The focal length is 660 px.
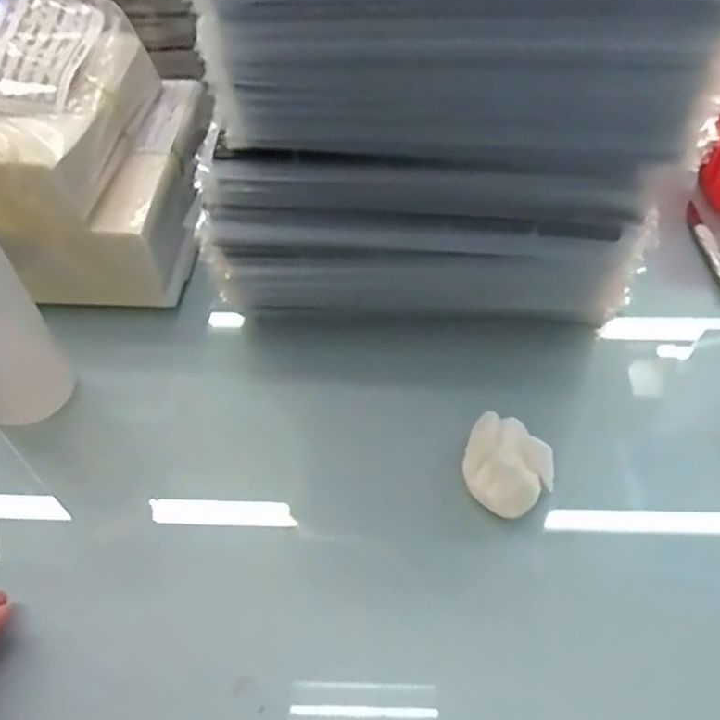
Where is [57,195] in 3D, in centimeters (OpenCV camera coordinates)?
(-18.8, -10.0, 42.8)

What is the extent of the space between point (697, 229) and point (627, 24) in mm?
255

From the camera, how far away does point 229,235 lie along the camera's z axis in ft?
1.419

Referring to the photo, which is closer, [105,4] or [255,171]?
[255,171]

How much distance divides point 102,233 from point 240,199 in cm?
10.3

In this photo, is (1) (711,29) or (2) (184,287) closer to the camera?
(1) (711,29)

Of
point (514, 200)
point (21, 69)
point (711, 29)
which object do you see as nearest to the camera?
point (711, 29)

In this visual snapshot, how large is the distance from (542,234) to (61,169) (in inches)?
11.75

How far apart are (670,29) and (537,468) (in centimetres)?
23.2

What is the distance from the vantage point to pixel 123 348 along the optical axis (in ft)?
1.591

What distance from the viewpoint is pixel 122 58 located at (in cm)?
48.3

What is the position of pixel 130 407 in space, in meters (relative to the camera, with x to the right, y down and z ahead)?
(-0.171, 0.037, 0.494)

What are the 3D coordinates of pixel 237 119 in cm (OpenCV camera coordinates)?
(-7.0, -13.7, 40.0)

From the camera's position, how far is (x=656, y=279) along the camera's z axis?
0.513m

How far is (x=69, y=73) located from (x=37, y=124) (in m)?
0.077

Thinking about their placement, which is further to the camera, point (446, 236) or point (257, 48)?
point (446, 236)

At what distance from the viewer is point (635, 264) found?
42.7cm

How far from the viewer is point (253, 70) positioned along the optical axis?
36.6 centimetres

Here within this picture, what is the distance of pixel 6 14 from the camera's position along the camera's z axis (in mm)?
480

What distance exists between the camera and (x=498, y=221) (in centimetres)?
40.9

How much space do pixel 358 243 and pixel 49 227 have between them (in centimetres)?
20.6

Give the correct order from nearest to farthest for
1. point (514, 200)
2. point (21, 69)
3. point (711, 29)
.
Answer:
point (711, 29) < point (514, 200) < point (21, 69)

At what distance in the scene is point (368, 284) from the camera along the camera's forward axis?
0.455m
